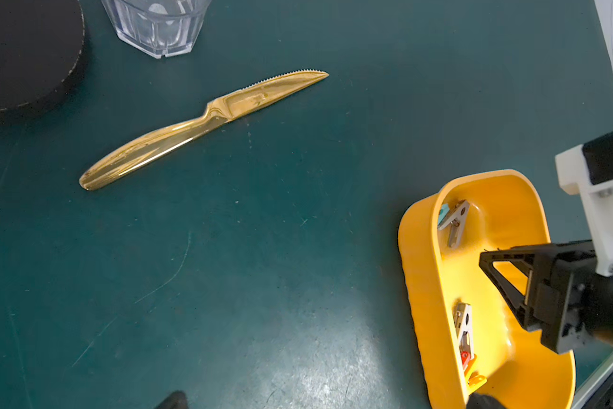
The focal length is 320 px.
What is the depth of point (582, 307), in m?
0.23
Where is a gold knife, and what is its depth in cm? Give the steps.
Pixel: (250, 98)
Edge pixels: (79, 181), (308, 70)
Size in the image = sqrt((308 - 79)^2 + (181 - 70)^2) = 254 px
Real size: about 19.8 cm
Depth = focal length * real size / size in the image = 320 * 19.8 / 254 = 24.9 cm
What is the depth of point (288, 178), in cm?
27.9
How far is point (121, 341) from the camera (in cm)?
21.3
